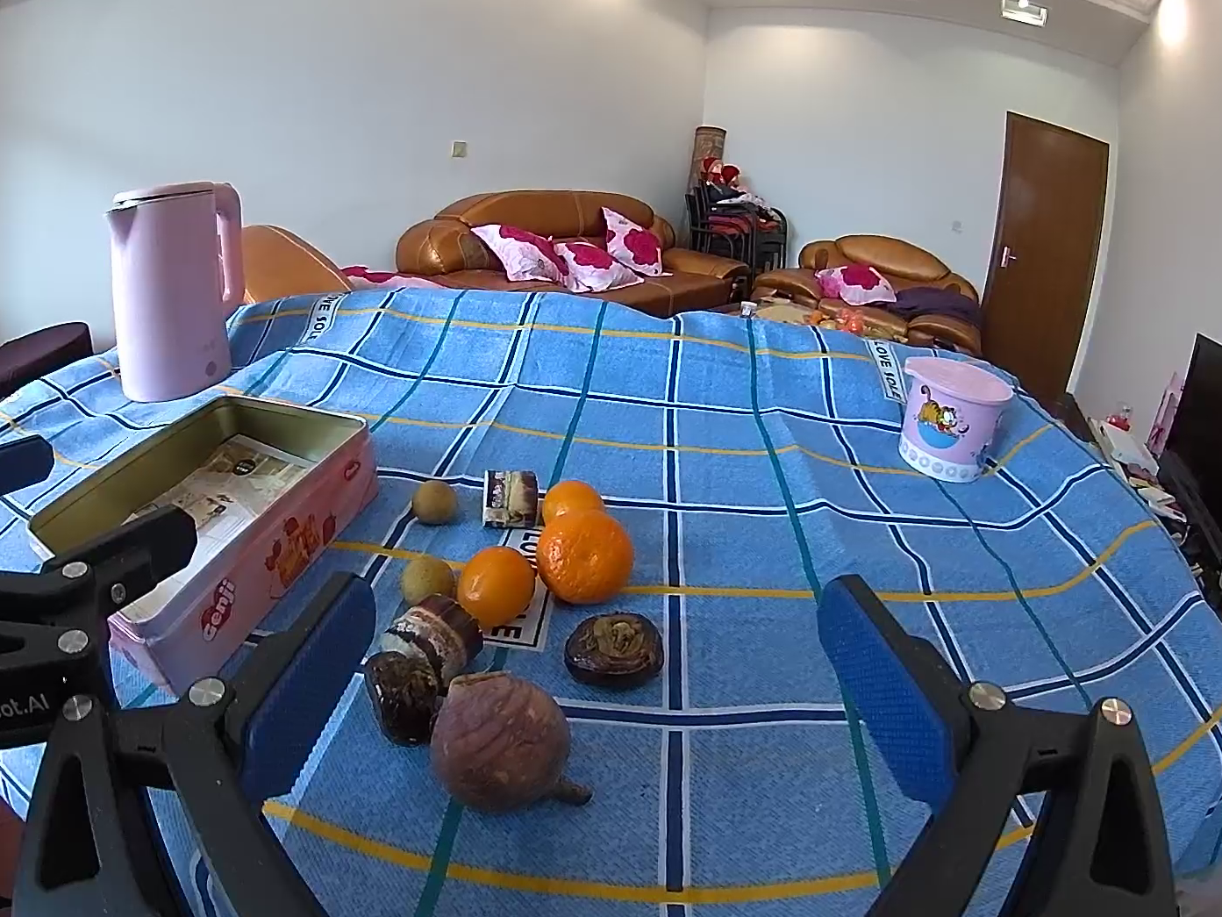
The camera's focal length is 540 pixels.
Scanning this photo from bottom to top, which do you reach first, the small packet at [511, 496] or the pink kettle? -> the small packet
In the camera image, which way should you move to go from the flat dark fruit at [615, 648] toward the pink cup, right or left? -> right
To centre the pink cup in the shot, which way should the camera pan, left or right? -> right
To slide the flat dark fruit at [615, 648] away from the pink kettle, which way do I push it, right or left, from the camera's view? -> right
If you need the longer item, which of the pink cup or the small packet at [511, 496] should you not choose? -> the small packet
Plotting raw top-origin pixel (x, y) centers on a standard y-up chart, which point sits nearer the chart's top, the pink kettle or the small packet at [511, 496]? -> the small packet
